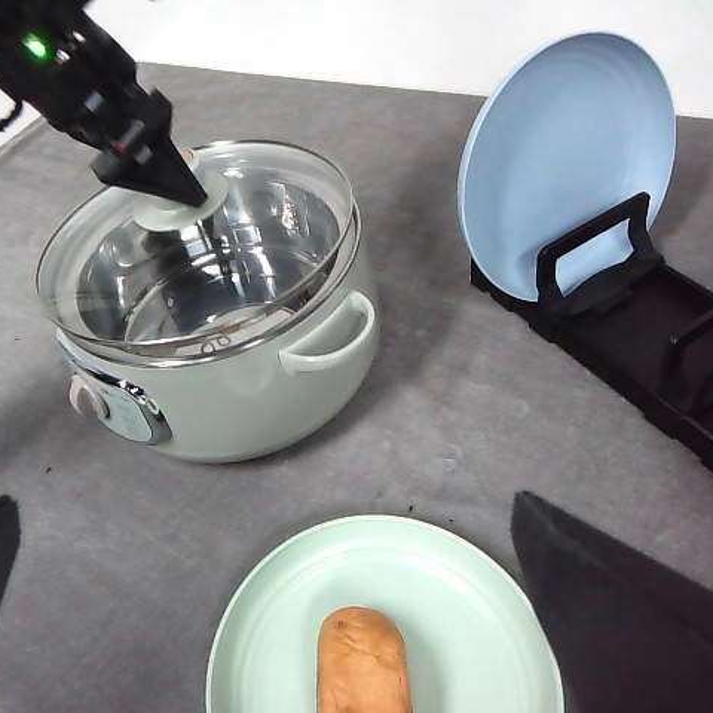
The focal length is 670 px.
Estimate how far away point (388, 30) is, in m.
0.815
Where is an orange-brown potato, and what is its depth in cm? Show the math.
Pixel: (363, 660)
Edge pixels: (318, 659), (406, 659)
Span in pixels = 406 - 318 = 88 px
Physical span ≈ 4.7 cm
Distance = focal length * physical span / span in pixels = 670 * 4.7 / 88 = 35.8 cm
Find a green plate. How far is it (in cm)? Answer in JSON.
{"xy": [479, 649], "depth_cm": 39.9}
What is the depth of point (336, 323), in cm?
45.3
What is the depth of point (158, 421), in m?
0.467
